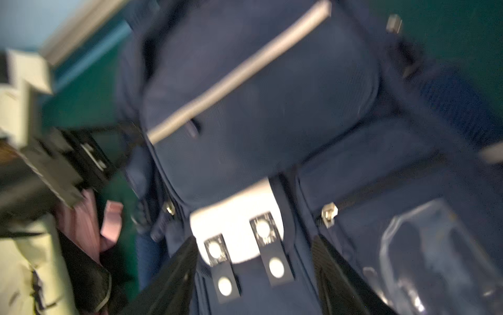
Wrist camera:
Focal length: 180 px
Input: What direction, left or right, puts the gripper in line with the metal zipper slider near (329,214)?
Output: Right.
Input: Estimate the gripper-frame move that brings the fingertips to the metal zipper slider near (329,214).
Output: Right 8.4 cm / down 5.3 cm / forward 8.0 cm.
